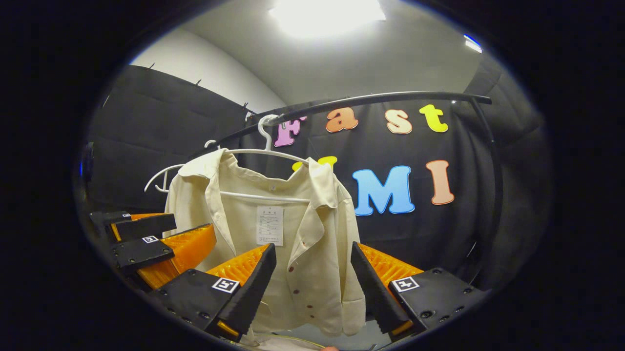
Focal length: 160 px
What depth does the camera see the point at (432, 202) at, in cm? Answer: approx. 68.6 cm
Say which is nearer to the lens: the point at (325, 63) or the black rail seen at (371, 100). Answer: the black rail seen at (371, 100)
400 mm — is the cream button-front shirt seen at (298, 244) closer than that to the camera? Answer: yes
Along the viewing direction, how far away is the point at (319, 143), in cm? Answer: approx. 102.3 cm
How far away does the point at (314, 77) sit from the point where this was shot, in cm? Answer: approx. 200.0 cm
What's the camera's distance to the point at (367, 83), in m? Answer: approx. 1.953 m
